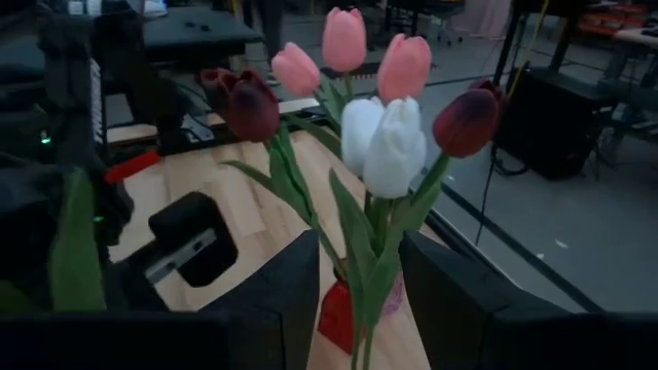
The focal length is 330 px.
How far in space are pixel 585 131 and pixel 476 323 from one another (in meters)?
2.330

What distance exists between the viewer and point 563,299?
140.0cm

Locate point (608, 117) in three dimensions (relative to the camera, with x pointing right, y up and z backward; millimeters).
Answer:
(1588, 400, -1912)

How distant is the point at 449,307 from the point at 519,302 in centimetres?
1.5

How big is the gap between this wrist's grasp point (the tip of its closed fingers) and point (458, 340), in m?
0.045

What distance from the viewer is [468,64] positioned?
12.811 ft

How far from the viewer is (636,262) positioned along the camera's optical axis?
1.570m

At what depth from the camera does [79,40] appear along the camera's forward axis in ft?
1.027

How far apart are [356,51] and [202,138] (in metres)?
0.563

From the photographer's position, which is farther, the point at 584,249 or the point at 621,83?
the point at 621,83

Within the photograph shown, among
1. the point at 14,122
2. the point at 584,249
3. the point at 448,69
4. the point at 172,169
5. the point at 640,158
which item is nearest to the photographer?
the point at 14,122

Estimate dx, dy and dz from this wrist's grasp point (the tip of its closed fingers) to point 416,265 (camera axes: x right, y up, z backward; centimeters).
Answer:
(1.2, -0.3, 1.8)

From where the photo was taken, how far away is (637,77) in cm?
217.5

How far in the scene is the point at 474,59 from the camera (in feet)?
13.305

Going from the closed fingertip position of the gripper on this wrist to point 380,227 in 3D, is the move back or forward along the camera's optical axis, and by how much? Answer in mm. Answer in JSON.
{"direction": "forward", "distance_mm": 91}

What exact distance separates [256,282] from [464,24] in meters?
5.544

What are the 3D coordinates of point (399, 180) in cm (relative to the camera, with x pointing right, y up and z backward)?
(3.3, 0.3, -16.7)

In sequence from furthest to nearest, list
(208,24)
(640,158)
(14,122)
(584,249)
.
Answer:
(640,158), (584,249), (208,24), (14,122)

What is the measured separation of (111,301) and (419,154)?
0.174m

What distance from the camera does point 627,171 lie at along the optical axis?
7.125ft

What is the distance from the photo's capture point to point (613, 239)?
168.3 cm

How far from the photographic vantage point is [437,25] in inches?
187.81

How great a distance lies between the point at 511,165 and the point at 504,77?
1.345 m

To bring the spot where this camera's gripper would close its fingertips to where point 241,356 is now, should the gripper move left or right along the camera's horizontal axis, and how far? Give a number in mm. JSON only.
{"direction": "left", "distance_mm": 21}

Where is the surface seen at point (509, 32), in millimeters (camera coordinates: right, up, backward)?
(1510, 1318, -2834)

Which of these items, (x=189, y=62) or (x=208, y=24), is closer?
(x=189, y=62)

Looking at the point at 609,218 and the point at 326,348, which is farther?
the point at 609,218
